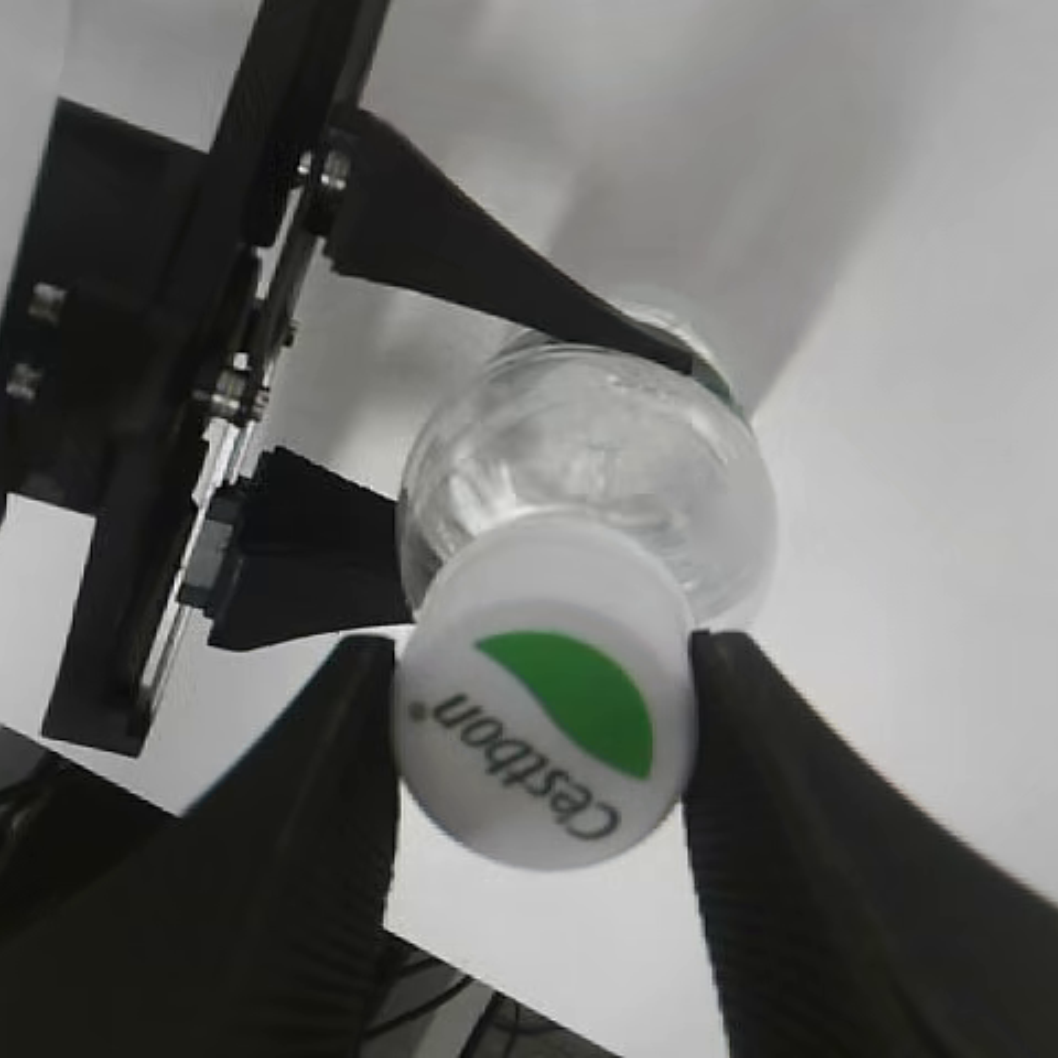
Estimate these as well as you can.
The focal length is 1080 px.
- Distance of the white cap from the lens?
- Approx. 10.6cm.
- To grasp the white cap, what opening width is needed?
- Approx. 3.0cm.
